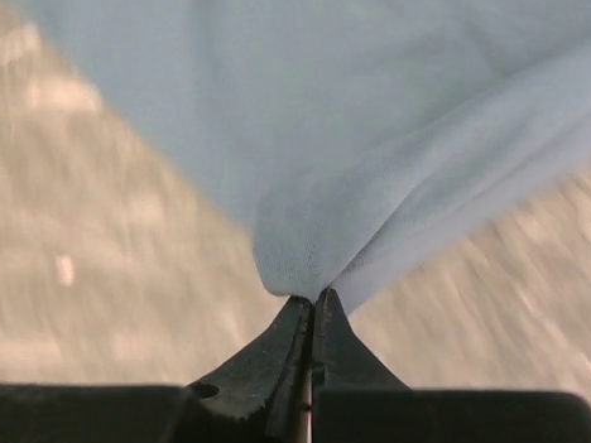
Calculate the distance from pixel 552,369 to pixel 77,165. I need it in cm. approx. 27.8 centimeters
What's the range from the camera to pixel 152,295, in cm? approx. 25.1 centimeters
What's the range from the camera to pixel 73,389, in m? approx. 0.035 meters
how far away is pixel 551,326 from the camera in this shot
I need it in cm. approx. 27.0 centimeters
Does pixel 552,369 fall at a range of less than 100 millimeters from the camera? no
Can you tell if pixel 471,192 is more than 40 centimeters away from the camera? no
